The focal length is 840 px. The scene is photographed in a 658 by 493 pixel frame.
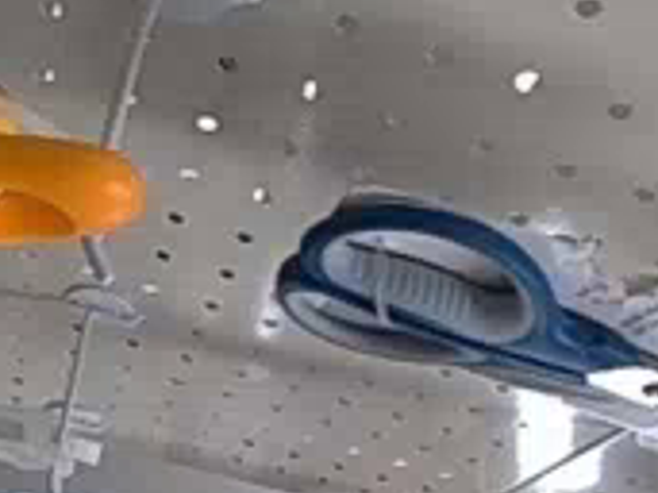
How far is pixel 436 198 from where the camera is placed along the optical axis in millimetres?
308

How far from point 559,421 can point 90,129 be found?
0.907ft

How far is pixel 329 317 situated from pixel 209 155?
0.298 feet

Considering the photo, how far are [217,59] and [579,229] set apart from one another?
143 mm

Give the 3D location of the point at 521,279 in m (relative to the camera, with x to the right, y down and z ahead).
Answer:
(0.041, 0.007, 0.193)

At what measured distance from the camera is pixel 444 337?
21.6 centimetres

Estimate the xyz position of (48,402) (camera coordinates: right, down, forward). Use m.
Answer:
(-0.173, 0.097, 0.495)

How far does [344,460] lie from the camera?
511mm

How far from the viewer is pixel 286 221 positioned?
12.87 inches

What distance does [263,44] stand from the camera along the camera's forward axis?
257mm

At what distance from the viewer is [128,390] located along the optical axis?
467 mm

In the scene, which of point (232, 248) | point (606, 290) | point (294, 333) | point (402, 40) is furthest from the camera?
point (294, 333)

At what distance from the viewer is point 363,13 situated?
0.245 m

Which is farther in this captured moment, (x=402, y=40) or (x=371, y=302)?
(x=402, y=40)

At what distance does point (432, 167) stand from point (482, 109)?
0.102 ft

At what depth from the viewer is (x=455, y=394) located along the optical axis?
42.6 cm

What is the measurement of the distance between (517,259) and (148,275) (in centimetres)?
21.5

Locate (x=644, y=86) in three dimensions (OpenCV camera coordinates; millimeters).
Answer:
(90, -46, 260)

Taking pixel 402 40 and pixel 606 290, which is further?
pixel 402 40

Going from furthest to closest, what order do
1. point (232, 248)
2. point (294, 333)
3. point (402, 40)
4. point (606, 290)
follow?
point (294, 333), point (232, 248), point (402, 40), point (606, 290)

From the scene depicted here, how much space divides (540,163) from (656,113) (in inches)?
1.47

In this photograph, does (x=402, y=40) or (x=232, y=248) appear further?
(x=232, y=248)

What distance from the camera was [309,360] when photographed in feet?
1.359
